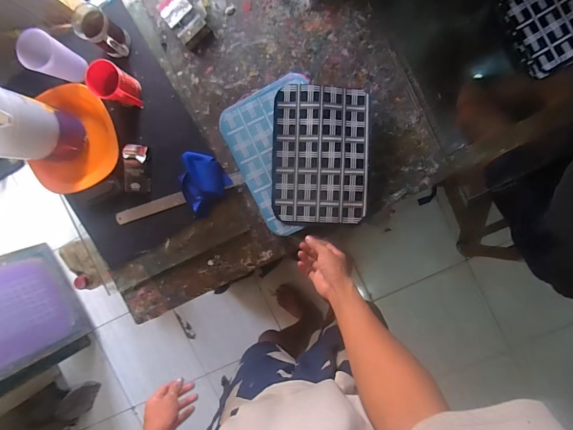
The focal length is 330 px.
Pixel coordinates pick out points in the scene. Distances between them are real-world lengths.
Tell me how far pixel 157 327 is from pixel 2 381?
0.578 m

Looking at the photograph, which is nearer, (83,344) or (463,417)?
(463,417)

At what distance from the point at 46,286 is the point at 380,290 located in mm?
1466

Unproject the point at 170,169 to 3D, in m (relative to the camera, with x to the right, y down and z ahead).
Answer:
(-0.260, -0.102, 0.749)

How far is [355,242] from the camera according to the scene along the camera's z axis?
137.4 cm

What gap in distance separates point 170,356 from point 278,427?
1.420 meters

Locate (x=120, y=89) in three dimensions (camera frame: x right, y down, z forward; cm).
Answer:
(-32.7, -24.8, 66.4)

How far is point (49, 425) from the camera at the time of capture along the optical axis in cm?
167.0

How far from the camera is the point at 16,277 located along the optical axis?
55.46 inches

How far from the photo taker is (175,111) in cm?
74.0

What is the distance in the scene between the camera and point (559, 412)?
1376 mm

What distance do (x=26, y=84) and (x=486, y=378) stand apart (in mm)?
1886

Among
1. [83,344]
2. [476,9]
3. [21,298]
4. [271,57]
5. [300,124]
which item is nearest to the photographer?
[300,124]

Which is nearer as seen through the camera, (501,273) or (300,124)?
(300,124)

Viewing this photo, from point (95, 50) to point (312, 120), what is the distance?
602 mm

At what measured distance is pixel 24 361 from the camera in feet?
4.495

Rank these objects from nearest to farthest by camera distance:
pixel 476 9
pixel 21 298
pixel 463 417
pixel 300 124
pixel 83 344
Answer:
1. pixel 463 417
2. pixel 300 124
3. pixel 476 9
4. pixel 21 298
5. pixel 83 344

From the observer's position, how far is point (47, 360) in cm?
149.1

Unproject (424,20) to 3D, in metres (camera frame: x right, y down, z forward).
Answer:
(0.515, -0.721, 1.223)

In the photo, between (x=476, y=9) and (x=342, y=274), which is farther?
(x=476, y=9)

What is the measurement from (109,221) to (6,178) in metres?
1.232

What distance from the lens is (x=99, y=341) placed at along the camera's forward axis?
1.591 meters

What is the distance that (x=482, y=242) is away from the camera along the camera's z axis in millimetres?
1342
